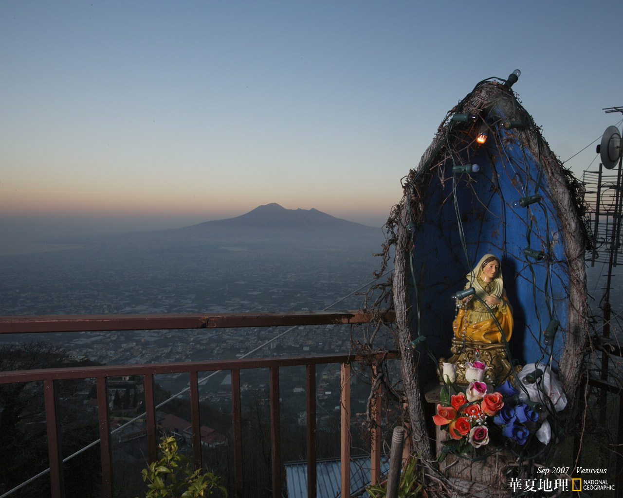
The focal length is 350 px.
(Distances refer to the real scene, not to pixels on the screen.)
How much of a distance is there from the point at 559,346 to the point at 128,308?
10.5m

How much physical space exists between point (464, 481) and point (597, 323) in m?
0.86

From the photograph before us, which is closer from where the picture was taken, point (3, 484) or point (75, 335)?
point (3, 484)

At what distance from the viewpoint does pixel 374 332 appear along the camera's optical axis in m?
1.57

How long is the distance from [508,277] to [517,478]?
93 centimetres

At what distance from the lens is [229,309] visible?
795 cm

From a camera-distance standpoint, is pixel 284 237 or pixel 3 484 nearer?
pixel 3 484

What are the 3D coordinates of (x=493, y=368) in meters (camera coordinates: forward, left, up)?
(1.65, -0.86, -0.56)

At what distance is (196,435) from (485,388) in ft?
3.99

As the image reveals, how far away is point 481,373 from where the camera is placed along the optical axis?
1.48 meters

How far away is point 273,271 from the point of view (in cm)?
1264

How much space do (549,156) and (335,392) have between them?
2.46 metres

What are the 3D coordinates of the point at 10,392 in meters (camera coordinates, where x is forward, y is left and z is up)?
(5.18, 4.47, -2.13)

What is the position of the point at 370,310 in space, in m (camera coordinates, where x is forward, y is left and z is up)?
(1.60, -0.27, -0.28)

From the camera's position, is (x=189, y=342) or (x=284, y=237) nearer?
(x=189, y=342)

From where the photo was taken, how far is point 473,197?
1.83 meters

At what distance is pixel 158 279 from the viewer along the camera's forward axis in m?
12.5

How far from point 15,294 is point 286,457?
7363mm

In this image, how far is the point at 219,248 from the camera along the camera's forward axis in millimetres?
17703

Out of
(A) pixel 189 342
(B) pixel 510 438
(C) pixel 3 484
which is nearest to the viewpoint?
(B) pixel 510 438

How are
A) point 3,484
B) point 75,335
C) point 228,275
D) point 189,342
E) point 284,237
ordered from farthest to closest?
point 284,237 → point 228,275 → point 189,342 → point 75,335 → point 3,484

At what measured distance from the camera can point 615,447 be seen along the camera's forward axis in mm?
1614

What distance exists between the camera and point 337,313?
1578 millimetres
